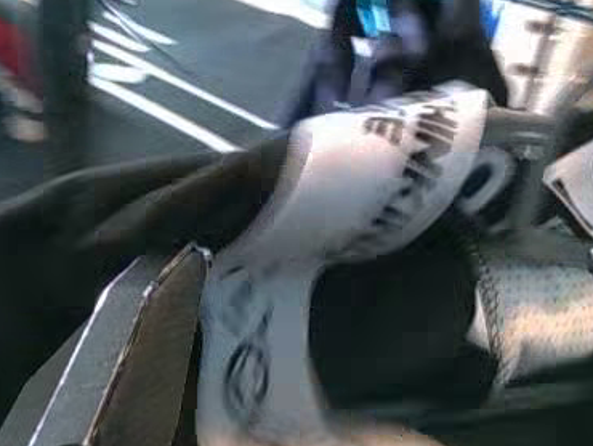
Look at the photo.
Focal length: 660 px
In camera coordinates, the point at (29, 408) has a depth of 7.5 centimeters.
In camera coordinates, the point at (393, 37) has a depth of 66.5 centimeters.
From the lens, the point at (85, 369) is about 7.6 centimeters away.
